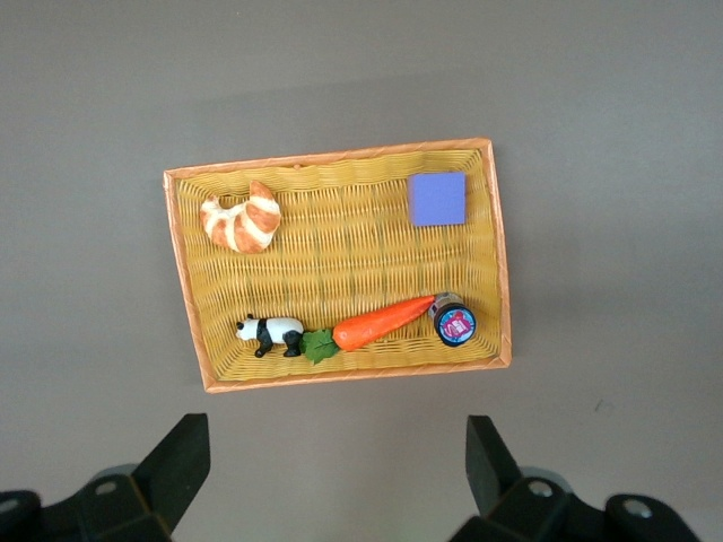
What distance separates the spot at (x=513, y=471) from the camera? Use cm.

It's about 11.6 cm away.

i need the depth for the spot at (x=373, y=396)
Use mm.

Approximately 626 mm.

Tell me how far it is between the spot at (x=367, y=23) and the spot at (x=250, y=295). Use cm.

Around 38.6 cm, point to point.

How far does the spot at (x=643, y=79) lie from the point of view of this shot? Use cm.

That's 56.0 cm.

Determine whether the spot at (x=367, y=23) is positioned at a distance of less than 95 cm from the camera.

Yes

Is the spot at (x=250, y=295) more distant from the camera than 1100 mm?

No

